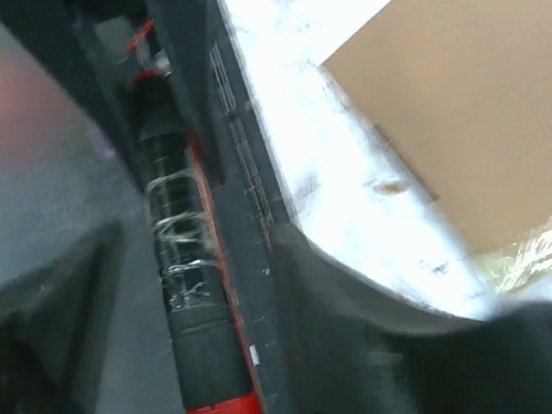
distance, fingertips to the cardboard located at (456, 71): 202 mm
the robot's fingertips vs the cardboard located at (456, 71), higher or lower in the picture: lower
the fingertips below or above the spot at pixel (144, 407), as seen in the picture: above
